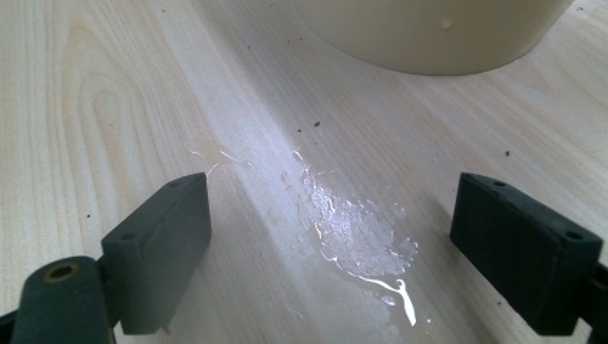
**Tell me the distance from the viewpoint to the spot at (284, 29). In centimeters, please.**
15.3 cm

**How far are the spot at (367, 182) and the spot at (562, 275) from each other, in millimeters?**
62 mm

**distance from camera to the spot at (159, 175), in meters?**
0.114 m

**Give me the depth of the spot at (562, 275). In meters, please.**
0.058 m

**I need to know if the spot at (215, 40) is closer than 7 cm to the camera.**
no

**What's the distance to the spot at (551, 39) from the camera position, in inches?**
5.8 in

